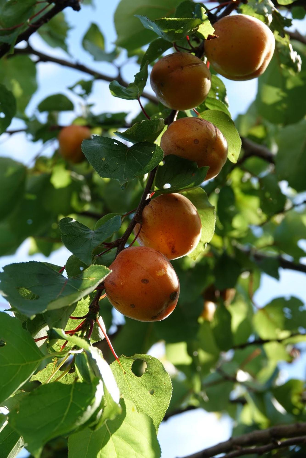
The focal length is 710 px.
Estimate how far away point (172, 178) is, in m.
0.452
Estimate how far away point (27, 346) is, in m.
0.386
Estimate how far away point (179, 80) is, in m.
0.459
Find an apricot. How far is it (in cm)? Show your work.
Position in the image: (143, 284)
Edge pixels: (120, 252), (166, 317)
Size in the image = √((166 - 120)² + (317 - 252)²) = 80 px
True size ≈ 4.6 cm
Distance = focal length × true size / size in the image = 710 × 4.6 / 80 = 40.8 cm
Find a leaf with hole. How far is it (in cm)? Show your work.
Position in the image: (144, 385)
Edge pixels: (122, 356), (165, 413)
Size in the image = √((165 - 122)² + (413 - 356)²) = 71 px
True size ≈ 4.5 cm
Distance = focal length × true size / size in the image = 710 × 4.5 / 71 = 45.0 cm
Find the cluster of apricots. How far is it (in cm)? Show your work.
Position in the image: (185, 140)
Edge pixels: (132, 316), (228, 16)
Size in the image = √((228 - 132)² + (316 - 16)²) = 315 px
True size ≈ 20.5 cm
Distance = focal length × true size / size in the image = 710 × 20.5 / 315 = 46.2 cm
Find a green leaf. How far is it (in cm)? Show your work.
Position in the image: (121, 157)
Edge pixels: (84, 154), (160, 161)
Size in the image = √((160 - 84)² + (161 - 154)²) = 76 px
True size ≈ 4.6 cm
Distance = focal length × true size / size in the image = 710 × 4.6 / 76 = 43.0 cm
